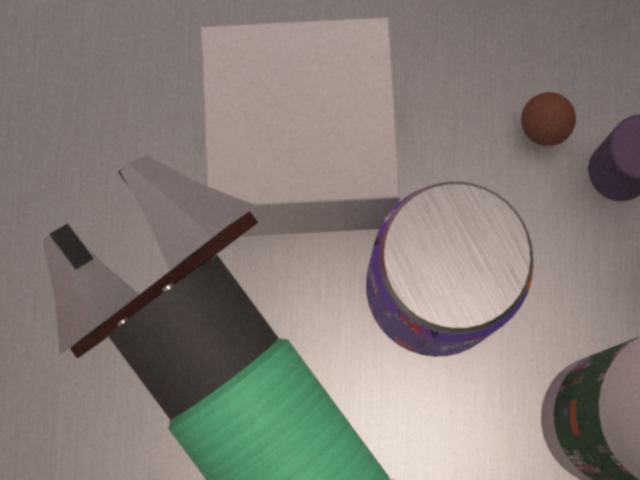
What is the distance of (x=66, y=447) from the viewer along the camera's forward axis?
700 mm

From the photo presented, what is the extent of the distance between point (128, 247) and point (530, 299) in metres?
0.243

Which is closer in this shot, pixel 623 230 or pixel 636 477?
pixel 636 477

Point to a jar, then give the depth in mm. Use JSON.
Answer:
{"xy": [448, 268], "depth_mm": 602}

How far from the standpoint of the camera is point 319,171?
63.9 cm

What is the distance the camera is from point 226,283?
19.75 inches

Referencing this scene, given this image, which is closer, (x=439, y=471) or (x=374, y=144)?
(x=374, y=144)

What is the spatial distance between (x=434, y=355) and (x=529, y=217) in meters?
0.105

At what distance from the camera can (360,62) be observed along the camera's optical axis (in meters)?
0.650

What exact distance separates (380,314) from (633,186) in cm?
16.4

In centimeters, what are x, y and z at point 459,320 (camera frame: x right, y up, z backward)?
(6.9, -4.0, -59.7)

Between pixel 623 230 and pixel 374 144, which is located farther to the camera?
pixel 623 230

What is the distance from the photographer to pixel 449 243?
604mm

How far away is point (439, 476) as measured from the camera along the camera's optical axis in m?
0.697

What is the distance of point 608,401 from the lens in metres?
0.538

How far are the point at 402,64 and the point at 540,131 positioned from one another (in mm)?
97

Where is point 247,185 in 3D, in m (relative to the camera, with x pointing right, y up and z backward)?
(-0.039, 0.029, -0.638)

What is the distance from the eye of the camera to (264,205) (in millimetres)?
638

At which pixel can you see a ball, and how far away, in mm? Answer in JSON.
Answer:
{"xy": [548, 119], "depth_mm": 703}
